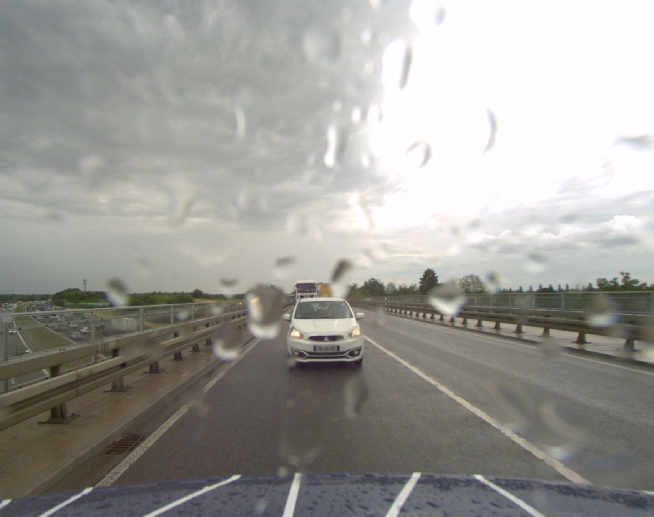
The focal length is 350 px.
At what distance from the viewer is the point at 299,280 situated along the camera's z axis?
3969cm

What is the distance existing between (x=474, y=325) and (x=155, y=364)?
1392cm

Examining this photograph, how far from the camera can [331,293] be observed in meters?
59.9

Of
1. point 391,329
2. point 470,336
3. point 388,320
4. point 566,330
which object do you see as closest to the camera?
point 566,330

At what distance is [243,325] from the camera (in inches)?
576

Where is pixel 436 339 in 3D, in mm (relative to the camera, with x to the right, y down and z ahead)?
(3663, 2786, 11945)

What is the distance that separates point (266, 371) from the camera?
7.49 m

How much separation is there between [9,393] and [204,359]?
5.65m

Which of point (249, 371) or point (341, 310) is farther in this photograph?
point (341, 310)

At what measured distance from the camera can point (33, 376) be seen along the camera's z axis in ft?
11.1

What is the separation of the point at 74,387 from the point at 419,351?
816 cm

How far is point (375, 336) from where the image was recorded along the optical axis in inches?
517

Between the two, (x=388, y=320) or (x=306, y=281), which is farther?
(x=306, y=281)

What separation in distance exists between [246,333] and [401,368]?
341 inches

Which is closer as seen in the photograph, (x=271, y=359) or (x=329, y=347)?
(x=329, y=347)

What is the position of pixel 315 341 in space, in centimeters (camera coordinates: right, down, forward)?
(-27, 180, 746)

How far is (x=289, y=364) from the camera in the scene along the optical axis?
26.7 ft

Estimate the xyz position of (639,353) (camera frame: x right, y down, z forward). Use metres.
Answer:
(7.06, 2.20, 8.34)

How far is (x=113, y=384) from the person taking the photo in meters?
4.45

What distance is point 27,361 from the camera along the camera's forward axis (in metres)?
4.54

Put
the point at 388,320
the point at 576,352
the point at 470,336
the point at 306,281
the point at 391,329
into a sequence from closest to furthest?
the point at 576,352
the point at 470,336
the point at 391,329
the point at 388,320
the point at 306,281

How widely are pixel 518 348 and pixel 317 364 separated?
5.89 meters

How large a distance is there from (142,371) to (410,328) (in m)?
12.6
